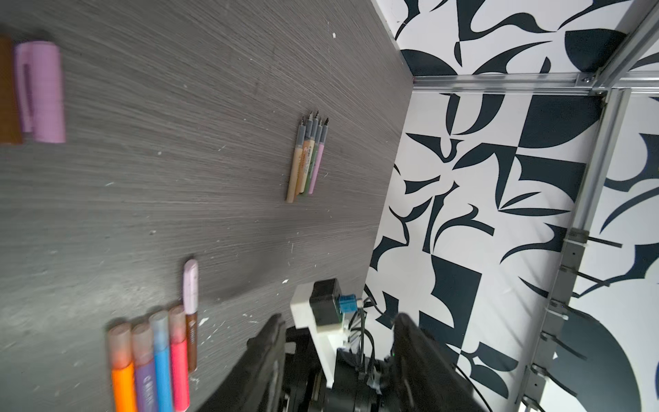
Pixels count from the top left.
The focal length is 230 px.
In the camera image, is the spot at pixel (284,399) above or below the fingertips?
below
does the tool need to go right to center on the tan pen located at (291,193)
no
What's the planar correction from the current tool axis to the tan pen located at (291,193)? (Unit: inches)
left 3 inches and down 3 inches
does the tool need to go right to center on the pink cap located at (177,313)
no
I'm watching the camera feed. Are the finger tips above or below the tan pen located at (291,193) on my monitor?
below
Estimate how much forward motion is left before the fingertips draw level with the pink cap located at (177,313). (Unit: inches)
4 inches
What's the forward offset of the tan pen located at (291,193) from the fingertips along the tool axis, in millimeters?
262 millimeters
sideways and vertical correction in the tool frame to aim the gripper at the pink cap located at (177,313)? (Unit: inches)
left 7 inches and down 5 inches
